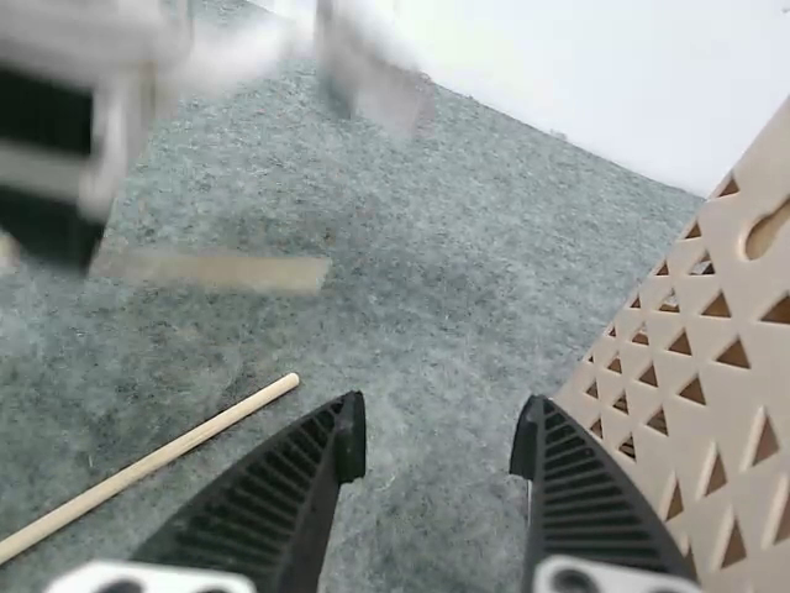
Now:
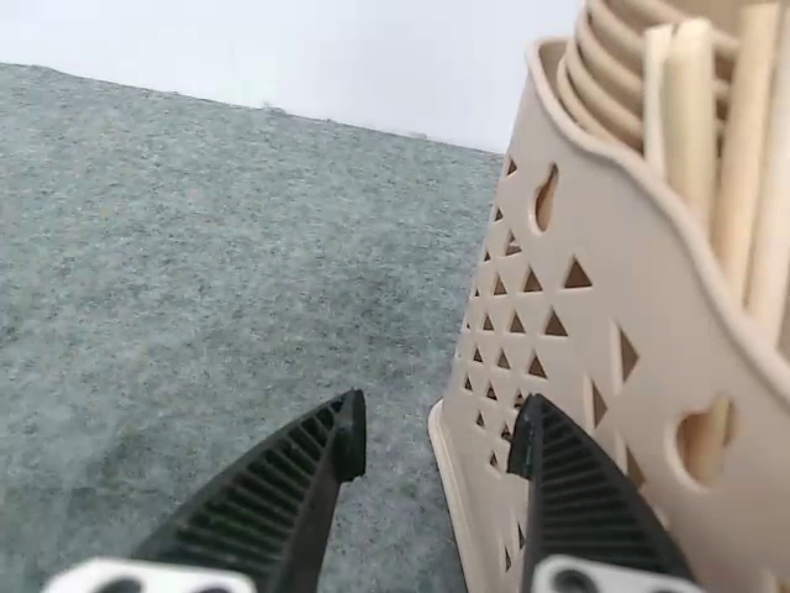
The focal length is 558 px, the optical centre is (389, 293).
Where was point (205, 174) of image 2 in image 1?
[345, 124]
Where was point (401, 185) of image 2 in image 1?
[533, 182]
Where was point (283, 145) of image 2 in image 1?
[423, 112]
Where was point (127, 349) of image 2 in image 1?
[253, 281]
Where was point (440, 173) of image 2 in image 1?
[572, 178]
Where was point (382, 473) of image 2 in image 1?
[473, 467]
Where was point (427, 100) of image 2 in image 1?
[578, 101]
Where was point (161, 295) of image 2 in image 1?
[289, 234]
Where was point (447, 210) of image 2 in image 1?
[574, 218]
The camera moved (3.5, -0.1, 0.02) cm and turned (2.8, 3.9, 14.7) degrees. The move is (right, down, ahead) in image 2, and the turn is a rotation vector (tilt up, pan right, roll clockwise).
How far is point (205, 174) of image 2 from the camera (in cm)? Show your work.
In image 1: (345, 124)
Lens distortion: small
Corrected for the turn = (345, 124) rotated by (-2.8, -3.9, -14.7) degrees = (270, 173)
Parallax in x = 270 - 205 = 65 px
Pixels from centre = 270 - 389 = -119 px
Depth = (focal length * move right - pixels from centre * move ahead) / parallax = (558 * 3.5 - (-119) * 0.02) / 65 = (1953 - (-2.38)) / 65 = 1955.38 / 65 = 30.1 cm
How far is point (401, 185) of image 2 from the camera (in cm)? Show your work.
In image 1: (533, 182)
Lens distortion: small
Corrected for the turn = (533, 182) rotated by (-2.8, -3.9, -14.7) degrees = (464, 184)
Parallax in x = 464 - 401 = 63 px
Pixels from centre = 464 - 389 = 75 px
Depth = (focal length * move right - pixels from centre * move ahead) / parallax = (558 * 3.5 - 75 * 0.02) / 63 = (1953 - 1.5) / 63 = 1951.5 / 63 = 31.0 cm
